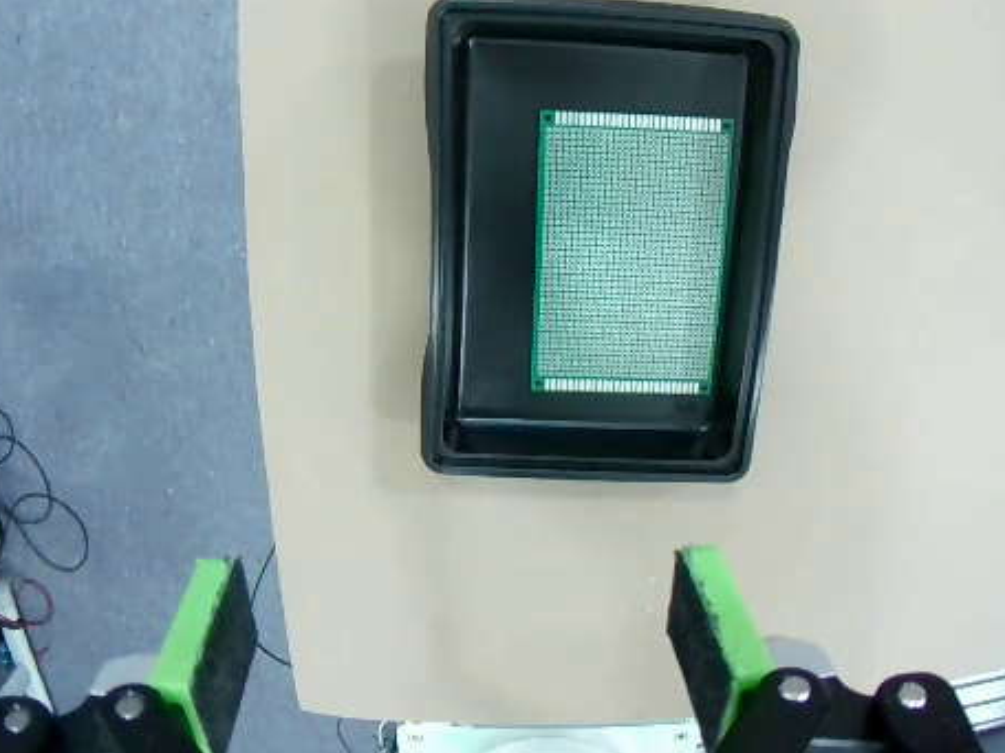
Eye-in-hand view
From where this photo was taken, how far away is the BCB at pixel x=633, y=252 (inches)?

12.5 in

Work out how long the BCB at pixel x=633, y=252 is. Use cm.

11.7 cm

